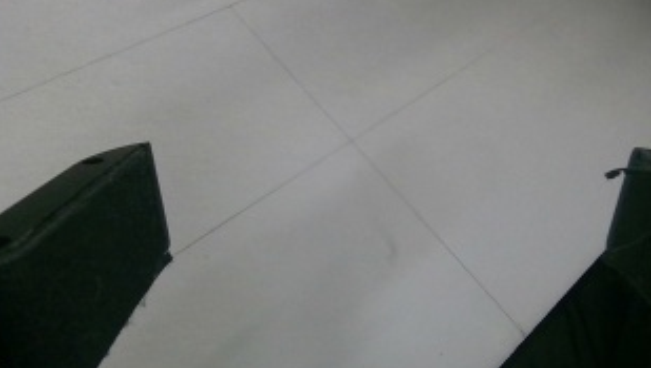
| point x=251, y=53 depth | 8.5 in |
| depth to point x=296, y=297 | 6.6 in |
| range to point x=220, y=101 | 7.9 in |
| depth reading for point x=578, y=289 | 7.4 in |
